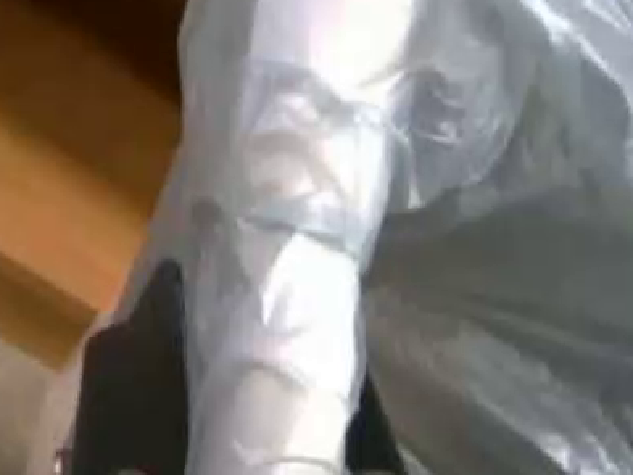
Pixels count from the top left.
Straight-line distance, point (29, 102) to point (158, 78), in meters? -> 0.128 meters
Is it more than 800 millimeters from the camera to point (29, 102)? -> no
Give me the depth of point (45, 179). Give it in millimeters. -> 481 millimeters
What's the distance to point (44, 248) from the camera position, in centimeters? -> 45.0 centimeters
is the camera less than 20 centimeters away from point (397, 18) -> yes
